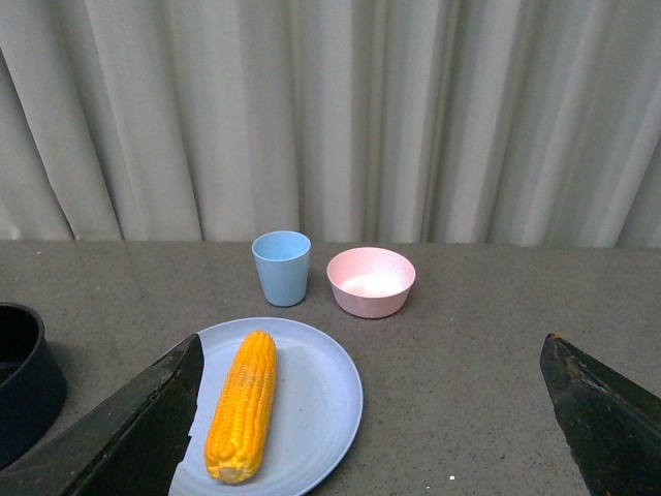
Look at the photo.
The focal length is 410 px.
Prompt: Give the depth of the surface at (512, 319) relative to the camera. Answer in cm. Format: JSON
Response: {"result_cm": 53.8}

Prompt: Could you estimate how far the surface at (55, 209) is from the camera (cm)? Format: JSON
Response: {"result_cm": 69.9}

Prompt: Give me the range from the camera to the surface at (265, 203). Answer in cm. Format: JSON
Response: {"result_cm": 68.0}

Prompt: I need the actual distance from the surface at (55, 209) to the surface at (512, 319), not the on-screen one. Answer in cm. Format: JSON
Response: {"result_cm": 74.7}

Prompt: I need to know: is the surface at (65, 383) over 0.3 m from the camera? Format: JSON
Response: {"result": true}

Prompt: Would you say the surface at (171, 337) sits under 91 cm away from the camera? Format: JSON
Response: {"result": true}

